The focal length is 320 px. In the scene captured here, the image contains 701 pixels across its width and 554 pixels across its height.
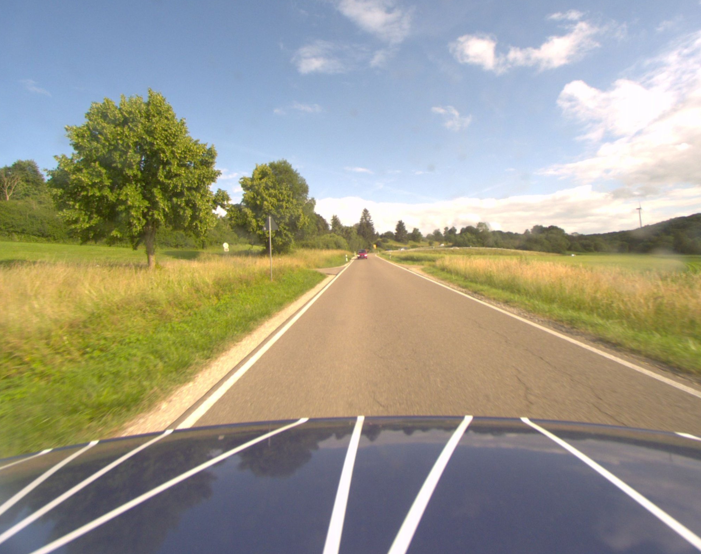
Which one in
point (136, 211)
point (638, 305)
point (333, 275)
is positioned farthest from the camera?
point (333, 275)

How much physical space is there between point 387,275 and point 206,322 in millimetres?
13748

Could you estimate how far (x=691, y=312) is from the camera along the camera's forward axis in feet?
18.8

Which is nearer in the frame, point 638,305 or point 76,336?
point 76,336

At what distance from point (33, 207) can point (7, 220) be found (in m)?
5.76

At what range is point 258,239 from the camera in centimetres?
3674

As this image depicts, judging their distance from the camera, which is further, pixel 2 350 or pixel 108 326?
pixel 108 326

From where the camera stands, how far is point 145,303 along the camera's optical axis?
8284 mm

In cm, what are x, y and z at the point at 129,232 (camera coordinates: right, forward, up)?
(-1107, 1627, 226)

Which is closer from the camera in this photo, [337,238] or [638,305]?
[638,305]

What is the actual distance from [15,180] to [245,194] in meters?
36.9

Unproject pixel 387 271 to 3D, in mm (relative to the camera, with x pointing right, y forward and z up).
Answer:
(2808, 23900, 459)

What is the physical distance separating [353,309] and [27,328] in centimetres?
666

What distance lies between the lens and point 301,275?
67.6 feet

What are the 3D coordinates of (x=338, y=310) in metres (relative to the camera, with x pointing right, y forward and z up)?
(-0.33, 9.23, -0.95)

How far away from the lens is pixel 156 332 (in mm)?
6937

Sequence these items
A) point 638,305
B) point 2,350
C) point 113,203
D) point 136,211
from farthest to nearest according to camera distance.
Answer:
point 113,203, point 136,211, point 638,305, point 2,350

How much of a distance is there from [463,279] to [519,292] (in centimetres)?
648

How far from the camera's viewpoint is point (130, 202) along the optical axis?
15.3m

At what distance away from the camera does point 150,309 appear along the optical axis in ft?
24.8

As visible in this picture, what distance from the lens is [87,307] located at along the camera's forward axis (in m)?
6.49

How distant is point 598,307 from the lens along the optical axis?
26.1 feet

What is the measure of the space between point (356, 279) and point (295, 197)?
2510cm
